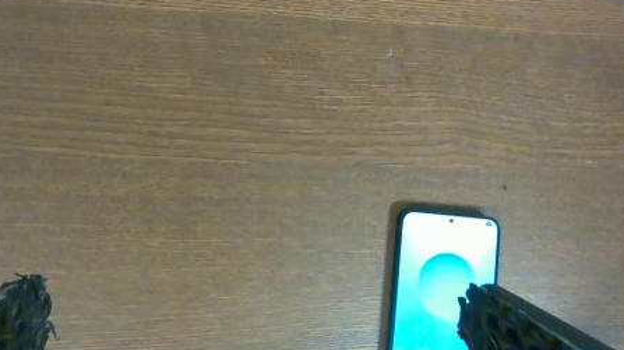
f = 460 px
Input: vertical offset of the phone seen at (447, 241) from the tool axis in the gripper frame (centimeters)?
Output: It's 13.2 cm down.
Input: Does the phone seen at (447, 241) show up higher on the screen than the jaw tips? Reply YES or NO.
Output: YES.
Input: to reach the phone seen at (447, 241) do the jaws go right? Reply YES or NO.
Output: YES.
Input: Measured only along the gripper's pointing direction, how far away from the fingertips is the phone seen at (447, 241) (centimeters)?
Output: 18.9 cm ahead.
